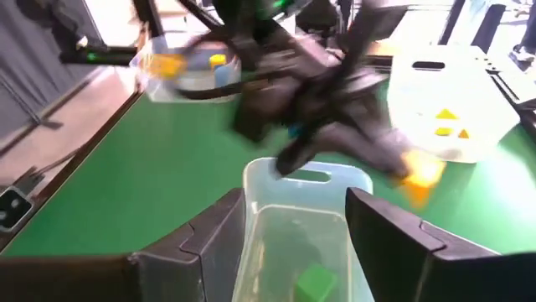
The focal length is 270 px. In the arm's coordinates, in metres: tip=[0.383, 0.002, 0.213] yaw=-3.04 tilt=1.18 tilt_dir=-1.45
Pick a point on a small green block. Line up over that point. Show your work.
Small green block: pixel (316, 281)
Going straight down, the gripper lands: below the image
Offset right in the image ≈ 0.025 m
Offset up in the image ≈ 0.041 m
Image right, in the arm's axes = (cos(yaw), sin(yaw)) = (cos(-3.04), sin(-3.04)) = (-0.995, -0.101)
Image up, in the arm's axes = (-sin(yaw), cos(yaw)) = (0.101, -0.995)
Move = offset right × image right + offset up × image up = 0.025 × (-0.995, -0.101) + 0.041 × (0.101, -0.995) = (-0.021, -0.043) m
Goal = tip + move = (0.383, 0.002) + (-0.021, -0.043) = (0.362, -0.041) m
Distance to move = √((-0.021)² + (-0.043)²) = 0.048 m
Already lined up (within 0.02 m)? 0.048 ≥ 0.02, so no
